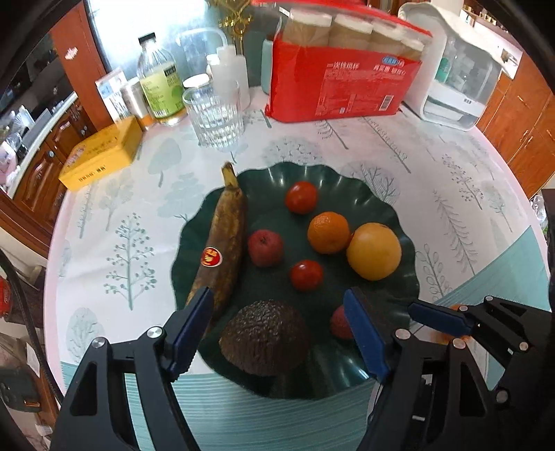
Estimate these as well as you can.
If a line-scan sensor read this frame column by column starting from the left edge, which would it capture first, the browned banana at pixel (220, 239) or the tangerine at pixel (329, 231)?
the browned banana
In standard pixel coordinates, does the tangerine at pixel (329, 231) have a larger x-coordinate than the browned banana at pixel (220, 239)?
yes
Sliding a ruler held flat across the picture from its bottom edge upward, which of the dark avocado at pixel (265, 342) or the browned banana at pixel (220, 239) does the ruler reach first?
the dark avocado
